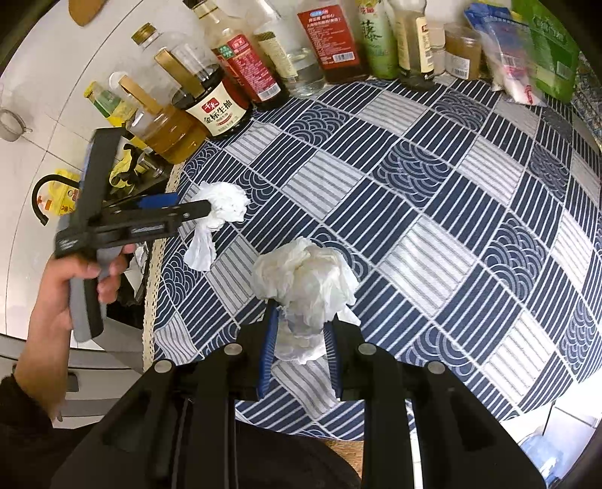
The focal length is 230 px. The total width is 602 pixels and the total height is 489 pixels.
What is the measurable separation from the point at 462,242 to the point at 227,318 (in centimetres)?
26.8

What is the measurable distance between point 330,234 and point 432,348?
6.03 inches

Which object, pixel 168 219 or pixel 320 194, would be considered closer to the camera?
pixel 168 219

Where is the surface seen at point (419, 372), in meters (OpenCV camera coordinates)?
(0.045, 0.045, 0.068)

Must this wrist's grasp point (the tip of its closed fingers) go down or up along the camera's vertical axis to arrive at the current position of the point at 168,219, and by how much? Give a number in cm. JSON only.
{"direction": "up", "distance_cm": 6.2}

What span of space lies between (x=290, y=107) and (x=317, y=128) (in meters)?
0.074

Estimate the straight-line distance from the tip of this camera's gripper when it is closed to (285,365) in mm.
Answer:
118

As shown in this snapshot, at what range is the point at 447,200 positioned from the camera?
19.8 centimetres

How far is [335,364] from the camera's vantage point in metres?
0.076

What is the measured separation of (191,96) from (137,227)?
0.238 meters

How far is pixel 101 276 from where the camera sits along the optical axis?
16.9cm

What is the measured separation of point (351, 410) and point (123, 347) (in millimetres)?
435

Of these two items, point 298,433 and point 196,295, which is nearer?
point 298,433

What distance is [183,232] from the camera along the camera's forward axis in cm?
32.9

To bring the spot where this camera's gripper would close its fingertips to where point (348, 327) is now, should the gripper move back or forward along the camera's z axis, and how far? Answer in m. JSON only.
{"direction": "back", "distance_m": 0.036}

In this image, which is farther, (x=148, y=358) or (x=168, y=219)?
(x=148, y=358)

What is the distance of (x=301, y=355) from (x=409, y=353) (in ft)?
0.340

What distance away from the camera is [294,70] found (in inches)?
10.38

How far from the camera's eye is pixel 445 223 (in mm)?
194

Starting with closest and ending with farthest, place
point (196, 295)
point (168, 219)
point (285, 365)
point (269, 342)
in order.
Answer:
point (269, 342)
point (168, 219)
point (285, 365)
point (196, 295)

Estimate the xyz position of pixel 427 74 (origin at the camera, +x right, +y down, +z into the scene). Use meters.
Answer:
(0.177, -0.238, 0.209)

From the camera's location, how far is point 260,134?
31.8cm

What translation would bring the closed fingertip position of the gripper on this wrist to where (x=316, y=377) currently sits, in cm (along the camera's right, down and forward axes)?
(1.7, 8.8, 7.1)

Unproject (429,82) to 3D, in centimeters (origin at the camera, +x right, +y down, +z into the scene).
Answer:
(18.5, -23.5, 22.1)

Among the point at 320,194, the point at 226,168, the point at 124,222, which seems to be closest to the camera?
the point at 124,222

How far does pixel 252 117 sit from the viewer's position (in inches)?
13.73

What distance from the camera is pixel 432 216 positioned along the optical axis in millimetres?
200
